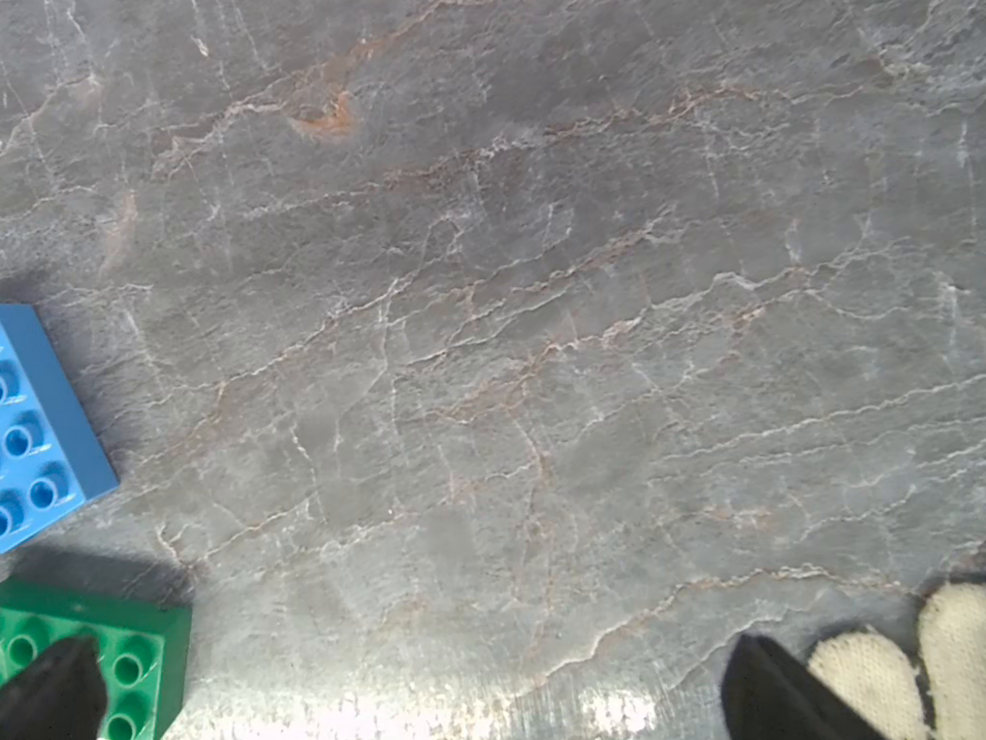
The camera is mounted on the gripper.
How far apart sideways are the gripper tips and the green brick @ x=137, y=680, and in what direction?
left by 7.8 cm
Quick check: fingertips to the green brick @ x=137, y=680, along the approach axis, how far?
5.9 cm
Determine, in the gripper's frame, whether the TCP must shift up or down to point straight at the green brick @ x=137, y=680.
down
